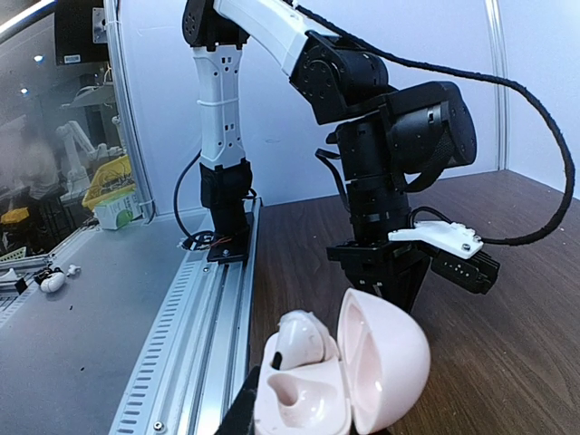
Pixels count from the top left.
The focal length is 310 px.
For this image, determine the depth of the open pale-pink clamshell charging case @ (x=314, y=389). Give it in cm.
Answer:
6.6 cm.
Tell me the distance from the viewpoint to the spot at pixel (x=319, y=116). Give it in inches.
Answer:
About 10.3 in from the camera.
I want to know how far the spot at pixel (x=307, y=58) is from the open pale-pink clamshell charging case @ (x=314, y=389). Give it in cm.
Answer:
I'd say 25.9 cm.
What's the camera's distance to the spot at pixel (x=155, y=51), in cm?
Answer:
Roughly 61.7 cm.
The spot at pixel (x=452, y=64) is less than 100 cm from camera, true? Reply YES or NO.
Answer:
YES
